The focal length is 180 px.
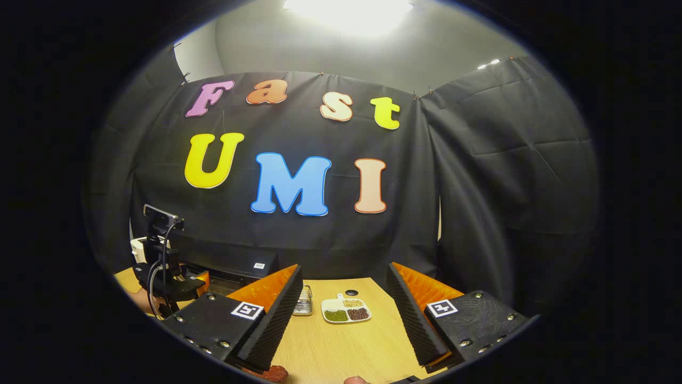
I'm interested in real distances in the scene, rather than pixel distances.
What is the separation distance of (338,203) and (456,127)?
77.5cm

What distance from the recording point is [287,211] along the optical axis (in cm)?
69.5

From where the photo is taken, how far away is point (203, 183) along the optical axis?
0.60 metres

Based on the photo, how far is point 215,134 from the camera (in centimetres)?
62.9

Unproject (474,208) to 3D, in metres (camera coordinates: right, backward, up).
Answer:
(0.581, -0.587, -0.065)

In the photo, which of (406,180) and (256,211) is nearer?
(256,211)

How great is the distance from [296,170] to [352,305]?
0.64 meters

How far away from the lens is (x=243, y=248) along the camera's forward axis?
2.054ft

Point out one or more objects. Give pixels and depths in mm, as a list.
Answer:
- oven [240,269]: 362 mm
- dish [346,310]: 437 mm
- rack [303,301]: 439 mm

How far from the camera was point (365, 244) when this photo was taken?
75.5 cm

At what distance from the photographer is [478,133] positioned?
0.58 m

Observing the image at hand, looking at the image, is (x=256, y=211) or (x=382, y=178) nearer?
(x=256, y=211)

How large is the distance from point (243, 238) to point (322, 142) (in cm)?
61.1

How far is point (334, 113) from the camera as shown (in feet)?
2.61

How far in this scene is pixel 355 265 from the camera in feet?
2.41

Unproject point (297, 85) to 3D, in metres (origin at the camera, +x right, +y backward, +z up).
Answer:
(-0.260, -0.770, 0.726)

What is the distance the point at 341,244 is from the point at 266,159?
21.39 inches
